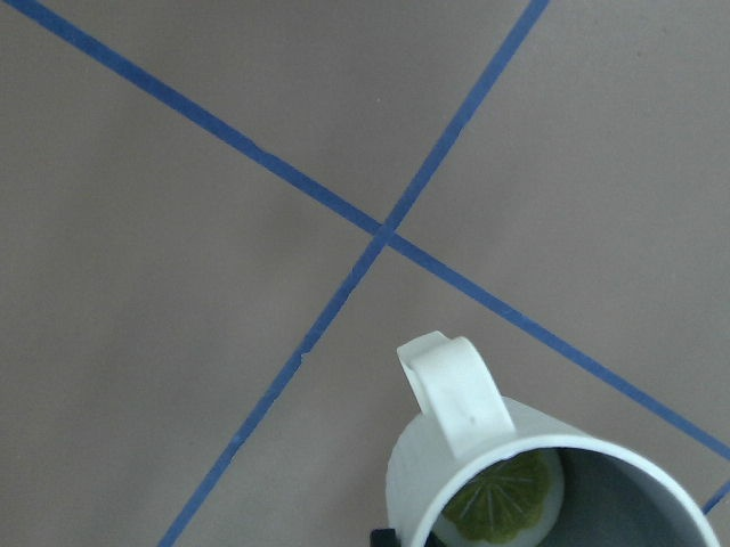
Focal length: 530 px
<question>In terms of distance to the camera, which is greater: the handle at pixel 456,393 or the spot at 176,65?</question>
<answer>the spot at 176,65</answer>
<question>Okay, the spot at 135,506 versus the spot at 690,528: which one's closer to the camera?</question>
<answer>the spot at 690,528</answer>
<question>Which one is more in the foreground, the spot at 281,450 or the spot at 569,449?</question>
<answer>the spot at 569,449</answer>
<question>What distance is there between the spot at 135,506 and the handle at pixel 456,393? Round it.</question>
<answer>0.34 metres</answer>
<question>What's the distance to the spot at 262,425 from the camera position? Round it.</question>
<answer>0.38 metres</answer>
<question>depth of the spot at 345,268
Round it.</question>
<answer>0.36 metres</answer>
